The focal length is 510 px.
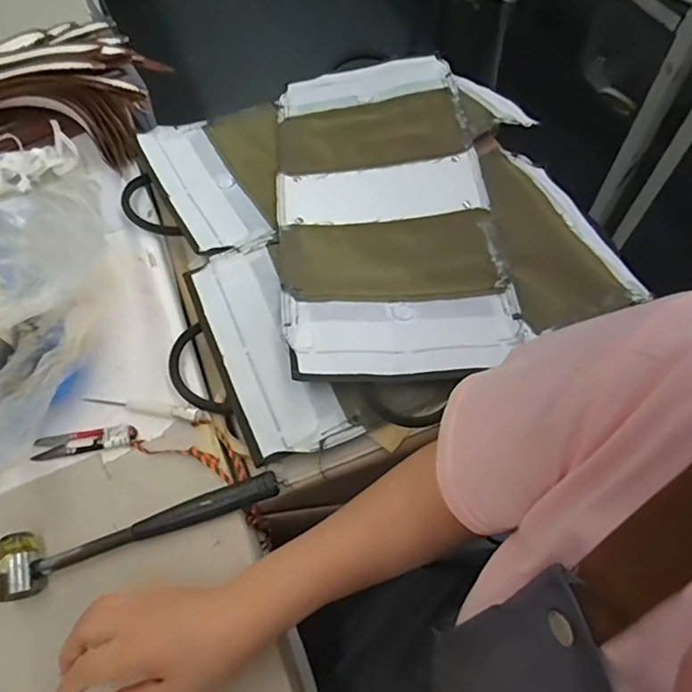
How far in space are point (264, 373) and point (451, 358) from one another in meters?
0.187

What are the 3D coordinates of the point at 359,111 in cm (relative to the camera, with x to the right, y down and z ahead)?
(1.9, -32.1, 70.2)

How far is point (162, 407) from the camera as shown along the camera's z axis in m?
0.505

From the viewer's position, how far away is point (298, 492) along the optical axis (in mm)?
489

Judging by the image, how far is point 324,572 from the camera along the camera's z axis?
0.386 m

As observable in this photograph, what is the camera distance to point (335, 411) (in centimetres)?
49.4

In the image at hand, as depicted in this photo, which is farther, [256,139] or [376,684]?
[256,139]

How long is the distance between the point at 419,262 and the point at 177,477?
13.52 inches

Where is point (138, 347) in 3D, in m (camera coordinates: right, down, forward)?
(-0.220, 0.001, 0.543)

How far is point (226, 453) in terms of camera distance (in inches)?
19.13

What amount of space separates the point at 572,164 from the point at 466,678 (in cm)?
144.7

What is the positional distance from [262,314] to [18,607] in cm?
33.4

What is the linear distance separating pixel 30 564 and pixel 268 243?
0.378 meters

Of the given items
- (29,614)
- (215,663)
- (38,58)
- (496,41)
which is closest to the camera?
(215,663)

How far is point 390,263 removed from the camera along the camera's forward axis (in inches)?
23.14

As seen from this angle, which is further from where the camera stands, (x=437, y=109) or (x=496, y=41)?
(x=496, y=41)

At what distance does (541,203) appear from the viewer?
0.602 meters

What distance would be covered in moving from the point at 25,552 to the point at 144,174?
1.475 feet

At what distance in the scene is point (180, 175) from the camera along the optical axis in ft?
2.148

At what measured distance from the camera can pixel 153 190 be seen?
652mm

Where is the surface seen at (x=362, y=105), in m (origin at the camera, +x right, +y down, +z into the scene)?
(0.023, -0.334, 0.713)

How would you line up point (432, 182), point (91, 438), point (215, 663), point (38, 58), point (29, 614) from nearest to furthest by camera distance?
1. point (215, 663)
2. point (29, 614)
3. point (91, 438)
4. point (432, 182)
5. point (38, 58)

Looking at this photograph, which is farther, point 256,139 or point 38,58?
point 38,58
